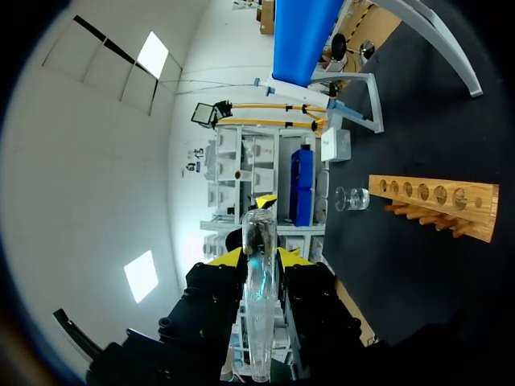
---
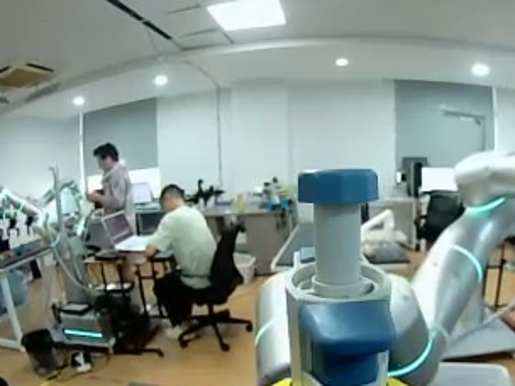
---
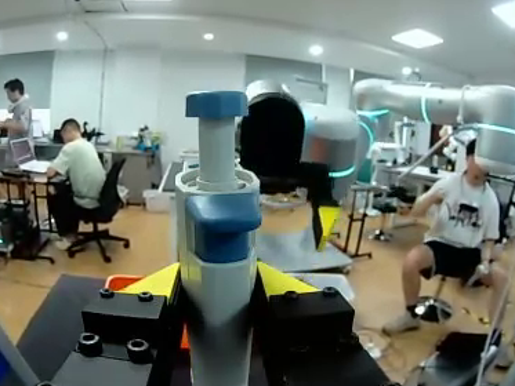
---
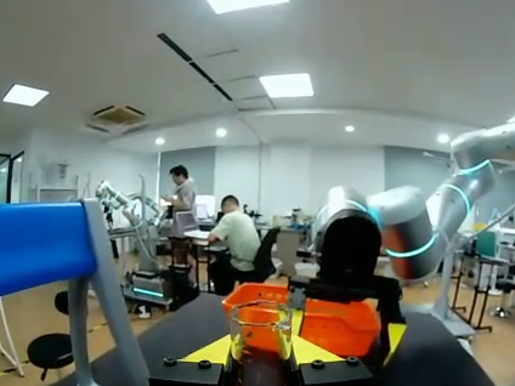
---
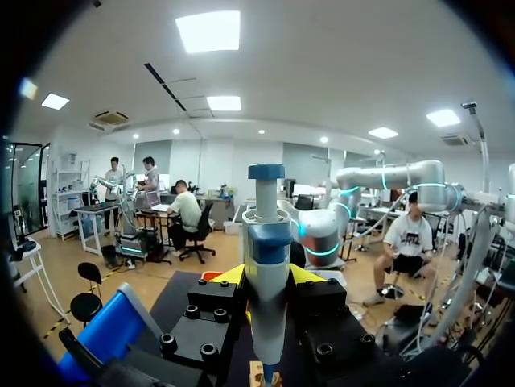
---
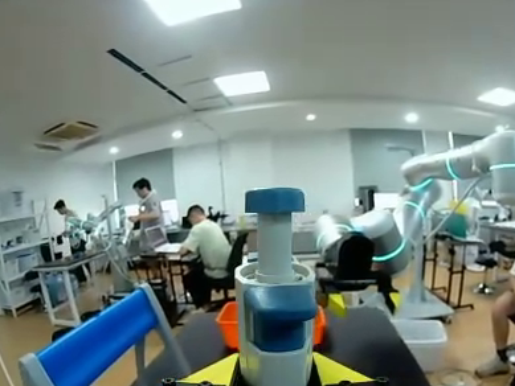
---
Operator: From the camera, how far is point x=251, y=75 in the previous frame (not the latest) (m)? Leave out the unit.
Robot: 1.85
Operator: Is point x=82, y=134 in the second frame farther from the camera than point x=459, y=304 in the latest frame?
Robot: Yes
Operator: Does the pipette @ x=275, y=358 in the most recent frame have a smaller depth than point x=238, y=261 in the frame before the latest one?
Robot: Yes
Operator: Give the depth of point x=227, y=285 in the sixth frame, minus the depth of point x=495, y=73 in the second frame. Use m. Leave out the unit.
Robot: -1.37
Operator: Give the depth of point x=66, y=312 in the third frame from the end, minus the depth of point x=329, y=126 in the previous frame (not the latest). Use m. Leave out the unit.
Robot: -2.76
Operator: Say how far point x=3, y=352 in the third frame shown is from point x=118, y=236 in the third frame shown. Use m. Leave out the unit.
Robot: 2.82
